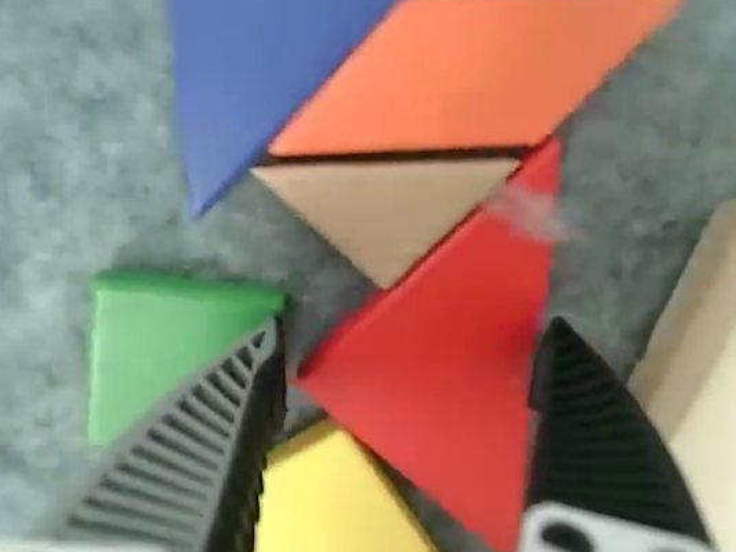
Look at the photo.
How far into the scene is the spot at pixel 731,198, counting from the camera? Measure in cm. Tell me briefly. The depth is 13.2 cm.
In this photo, does the spot at pixel 624,50 lie less than 5.8 cm from the point the shot was taken from? True or false? False
Measure the straight-line distance from the spot at pixel 211,421 to the spot at pixel 731,198. Measure in cm. Tell me briefly. It's about 11.3 cm.
What's the camera's distance to the spot at pixel 373,77? Measure in cm. Tell me briefly. 10.6 cm.
Pick the nearer of the spot at pixel 285,228 and the spot at pixel 211,421. Tell me briefly. The spot at pixel 211,421 is the nearer one.
what is distance of the spot at pixel 387,283 to the camera
Measure in cm. Tell me briefly. Roughly 11.9 cm from the viewpoint.
Could you check if the spot at pixel 312,76 is closer to the camera than 20 cm? True or false? True
